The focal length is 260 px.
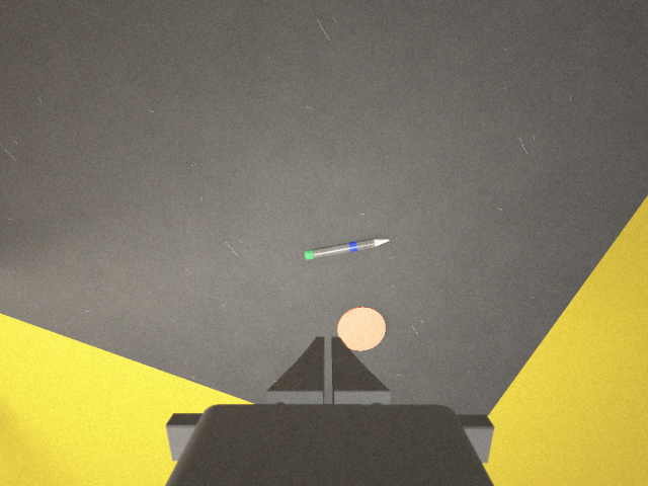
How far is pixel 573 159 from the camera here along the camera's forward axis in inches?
16.56

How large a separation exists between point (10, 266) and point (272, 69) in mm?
519

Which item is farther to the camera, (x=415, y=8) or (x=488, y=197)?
(x=488, y=197)

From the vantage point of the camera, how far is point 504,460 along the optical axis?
1749 mm

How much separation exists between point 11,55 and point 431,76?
0.583 metres

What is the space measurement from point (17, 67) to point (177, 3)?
239mm

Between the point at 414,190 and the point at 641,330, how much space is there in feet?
7.100

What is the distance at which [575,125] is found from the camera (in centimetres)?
40.9

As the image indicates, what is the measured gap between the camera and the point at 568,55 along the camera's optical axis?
0.386 metres

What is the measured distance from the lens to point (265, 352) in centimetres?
47.7

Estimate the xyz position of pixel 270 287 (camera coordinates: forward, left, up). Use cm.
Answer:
(44.9, 9.1, -7.5)

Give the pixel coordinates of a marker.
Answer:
(343,248)

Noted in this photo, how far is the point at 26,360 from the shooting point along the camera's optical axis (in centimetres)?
144.9

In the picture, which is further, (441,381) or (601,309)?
(601,309)

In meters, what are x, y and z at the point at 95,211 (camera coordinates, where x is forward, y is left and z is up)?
(0.409, 0.355, 0.050)

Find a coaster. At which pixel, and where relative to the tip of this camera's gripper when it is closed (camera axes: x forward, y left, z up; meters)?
[361, 328], offset (0.315, -0.065, -0.093)

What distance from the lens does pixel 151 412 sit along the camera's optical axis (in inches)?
61.25

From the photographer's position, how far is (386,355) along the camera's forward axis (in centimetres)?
48.9

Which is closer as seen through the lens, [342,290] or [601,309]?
[342,290]
